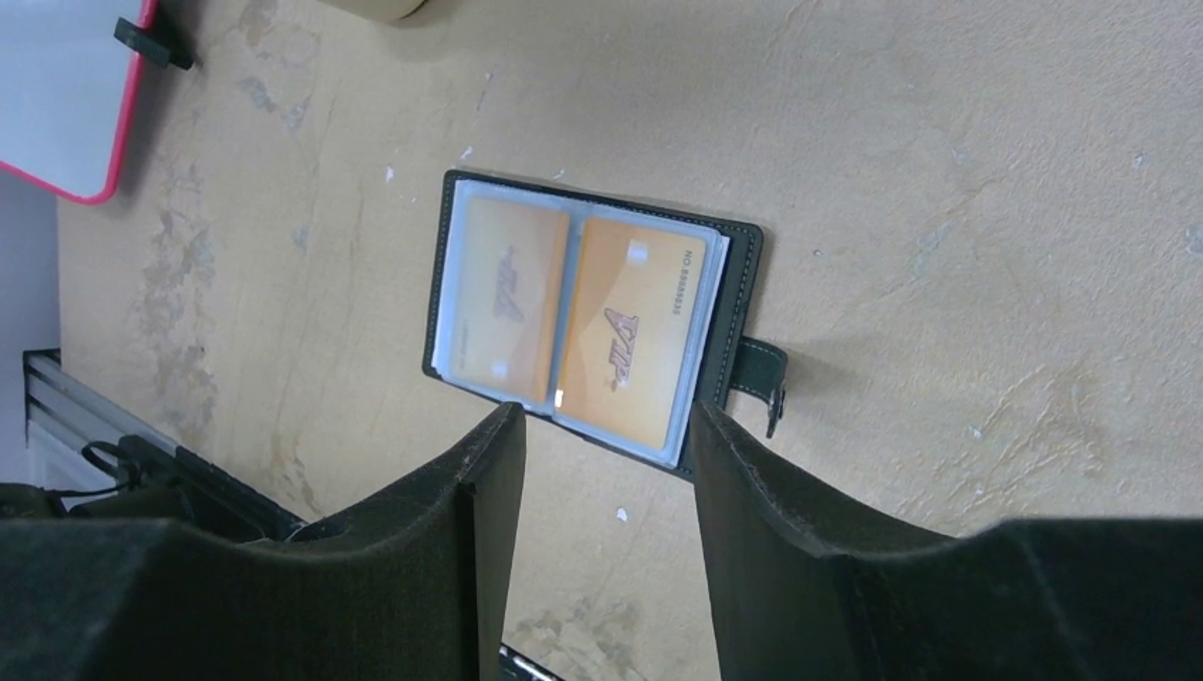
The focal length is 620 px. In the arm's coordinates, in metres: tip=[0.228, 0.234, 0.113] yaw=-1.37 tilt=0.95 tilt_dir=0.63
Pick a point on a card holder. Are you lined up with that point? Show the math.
Card holder: at (590, 287)
Where the gripper would land if lowered vertically: (741, 375)
Gap right in the image ≈ -0.063 m
Gap up in the image ≈ 0.034 m
Image right, in the arm's axes = (cos(yaw), sin(yaw)) = (cos(-1.37), sin(-1.37)) = (0.199, -0.980)
Image up, in the arm's axes = (-sin(yaw), cos(yaw)) = (0.980, 0.199)
Move = gap right × image right + gap up × image up = -0.063 × (0.199, -0.980) + 0.034 × (0.980, 0.199) = (0.021, 0.069) m
Goal = tip + move = (0.228, 0.234) + (0.021, 0.069) = (0.249, 0.303) m
Distance to move = √(0.021² + 0.069²) = 0.072 m
Lined up (within 0.02 m)? 0.072 ≥ 0.02, so no
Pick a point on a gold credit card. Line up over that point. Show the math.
Gold credit card: at (640, 263)
Where the gripper would land if lowered vertically: (741, 375)
Gap right in the image ≈ -0.039 m
Gap up in the image ≈ 0.044 m
Image right, in the arm's axes = (cos(yaw), sin(yaw)) = (cos(-1.37), sin(-1.37)) = (0.199, -0.980)
Image up, in the arm's axes = (-sin(yaw), cos(yaw)) = (0.980, 0.199)
Move = gap right × image right + gap up × image up = -0.039 × (0.199, -0.980) + 0.044 × (0.980, 0.199) = (0.035, 0.047) m
Goal = tip + move = (0.228, 0.234) + (0.035, 0.047) = (0.263, 0.281) m
Distance to move = √(0.035² + 0.047²) = 0.059 m
Lined up before the move (within 0.02 m)? 0.059 ≥ 0.02, so no
